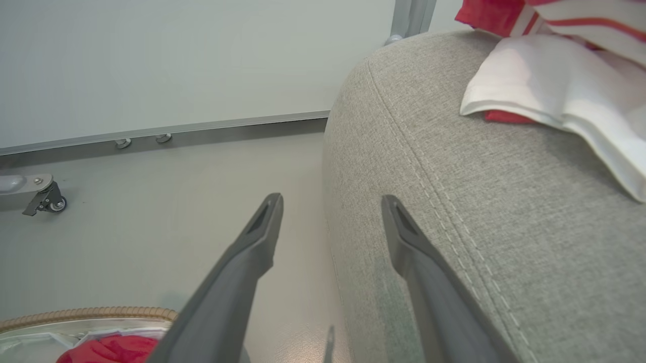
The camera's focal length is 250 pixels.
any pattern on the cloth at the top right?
red and white stripes

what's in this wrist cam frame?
Two dark gripper fingers point toward a grey upholstered seat with red and white cloth on it, with a pale floor, a white panel and part of a rope-rimmed container holding fabric also in view.

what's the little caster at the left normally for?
It lets whatever it's attached to roll across the floor.

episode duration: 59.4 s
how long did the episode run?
59.4 s

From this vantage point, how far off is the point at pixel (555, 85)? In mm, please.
120

